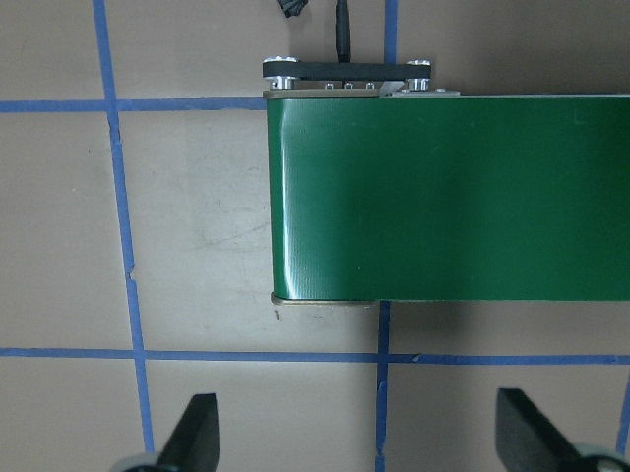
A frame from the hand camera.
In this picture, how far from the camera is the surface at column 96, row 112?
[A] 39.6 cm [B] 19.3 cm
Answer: [A] 39.6 cm
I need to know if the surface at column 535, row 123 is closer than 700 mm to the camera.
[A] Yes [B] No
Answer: [A] Yes
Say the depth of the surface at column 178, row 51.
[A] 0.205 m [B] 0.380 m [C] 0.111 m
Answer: [B] 0.380 m
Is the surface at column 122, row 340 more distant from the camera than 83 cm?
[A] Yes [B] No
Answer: [B] No
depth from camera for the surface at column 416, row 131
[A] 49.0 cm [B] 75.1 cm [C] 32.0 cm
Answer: [C] 32.0 cm
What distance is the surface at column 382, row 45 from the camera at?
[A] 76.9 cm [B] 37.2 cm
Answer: [B] 37.2 cm
